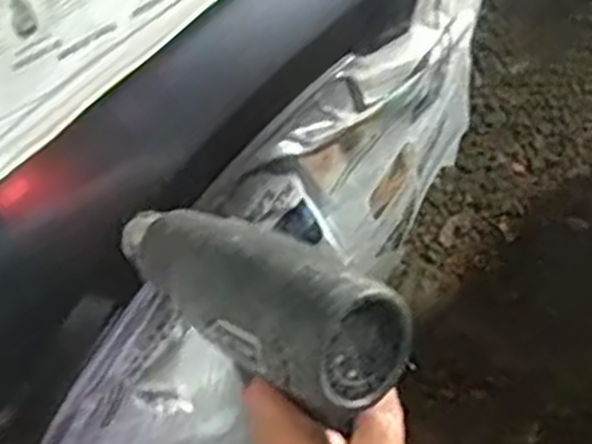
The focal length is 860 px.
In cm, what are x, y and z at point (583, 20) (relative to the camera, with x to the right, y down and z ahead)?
(59.7, -41.8, 178.4)

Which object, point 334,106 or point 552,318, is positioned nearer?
point 334,106

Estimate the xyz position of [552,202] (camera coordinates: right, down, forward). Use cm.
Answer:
(45.6, -3.4, 152.6)

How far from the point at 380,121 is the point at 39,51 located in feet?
1.321

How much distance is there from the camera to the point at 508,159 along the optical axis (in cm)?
167.2

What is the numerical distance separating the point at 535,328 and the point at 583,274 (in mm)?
127

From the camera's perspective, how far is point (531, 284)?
154.6 centimetres

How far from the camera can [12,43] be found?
22.26 inches

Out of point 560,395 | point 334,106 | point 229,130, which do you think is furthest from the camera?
point 560,395

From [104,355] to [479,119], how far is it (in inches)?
43.23

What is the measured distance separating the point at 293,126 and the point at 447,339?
78.6cm

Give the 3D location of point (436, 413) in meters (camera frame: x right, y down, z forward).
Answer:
(0.229, 0.313, 1.404)

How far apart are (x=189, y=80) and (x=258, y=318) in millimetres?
517

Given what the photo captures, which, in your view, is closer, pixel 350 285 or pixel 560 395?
pixel 350 285

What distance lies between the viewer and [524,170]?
1669 mm

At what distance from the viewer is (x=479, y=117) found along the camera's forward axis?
1.692 m

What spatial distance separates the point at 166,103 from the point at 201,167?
81 mm

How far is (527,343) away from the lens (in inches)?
60.36

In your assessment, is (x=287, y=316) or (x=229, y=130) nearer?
(x=287, y=316)

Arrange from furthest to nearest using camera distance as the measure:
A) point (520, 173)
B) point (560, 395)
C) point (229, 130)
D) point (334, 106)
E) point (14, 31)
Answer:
point (520, 173) > point (560, 395) > point (229, 130) > point (334, 106) > point (14, 31)

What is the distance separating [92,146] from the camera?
2.735 ft

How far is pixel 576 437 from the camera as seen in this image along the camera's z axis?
146.4 centimetres

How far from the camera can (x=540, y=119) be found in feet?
5.539
